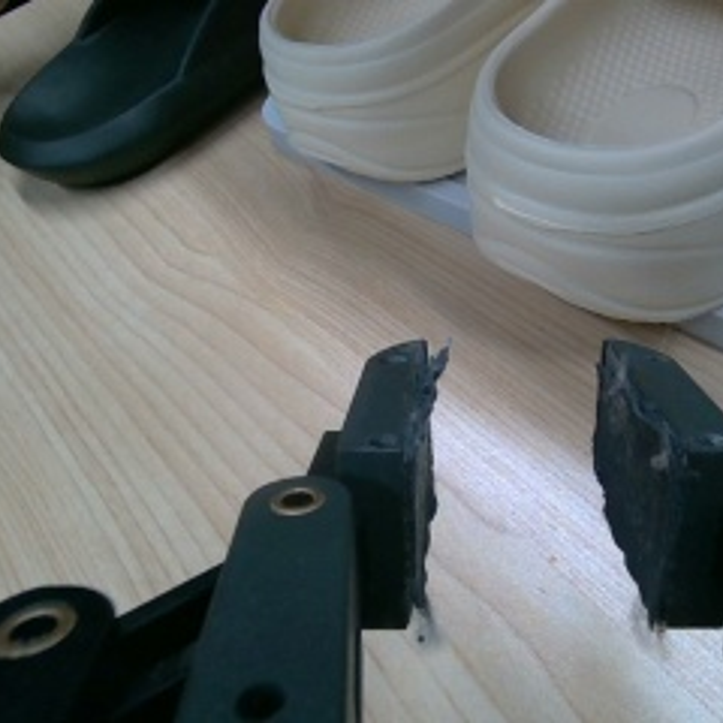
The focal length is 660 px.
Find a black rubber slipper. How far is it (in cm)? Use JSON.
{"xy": [155, 67], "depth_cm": 28.3}
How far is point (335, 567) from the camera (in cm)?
6.1
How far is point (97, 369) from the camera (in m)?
0.22
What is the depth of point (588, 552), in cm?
15.8
